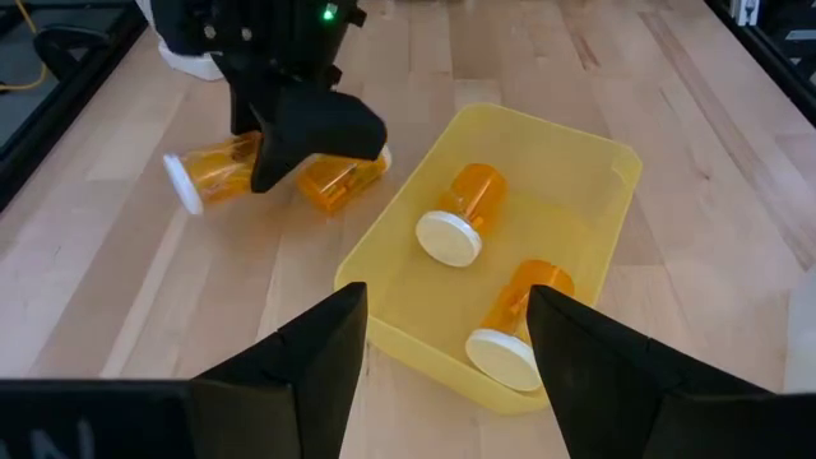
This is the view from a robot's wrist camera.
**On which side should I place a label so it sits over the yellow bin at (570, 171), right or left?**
right

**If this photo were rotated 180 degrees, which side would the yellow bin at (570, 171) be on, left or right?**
left

